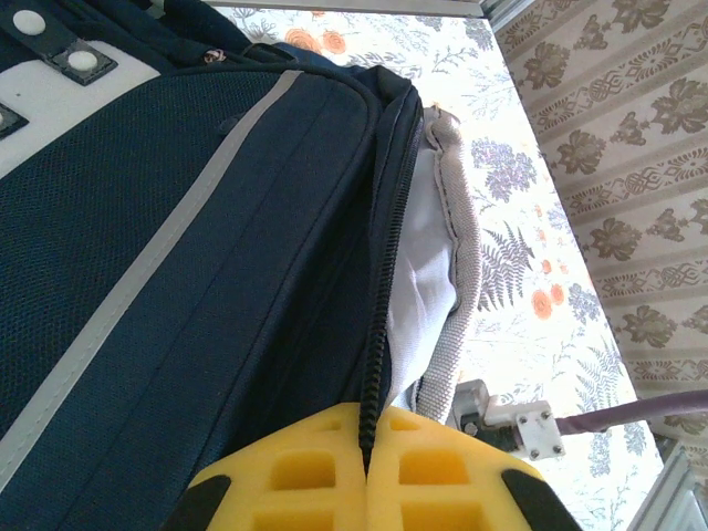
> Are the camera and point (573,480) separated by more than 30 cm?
Yes.
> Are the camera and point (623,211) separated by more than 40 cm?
Yes.
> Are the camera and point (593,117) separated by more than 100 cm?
No.
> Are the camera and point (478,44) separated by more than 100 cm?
No.
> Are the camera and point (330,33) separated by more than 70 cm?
No.
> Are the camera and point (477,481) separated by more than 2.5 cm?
Yes.
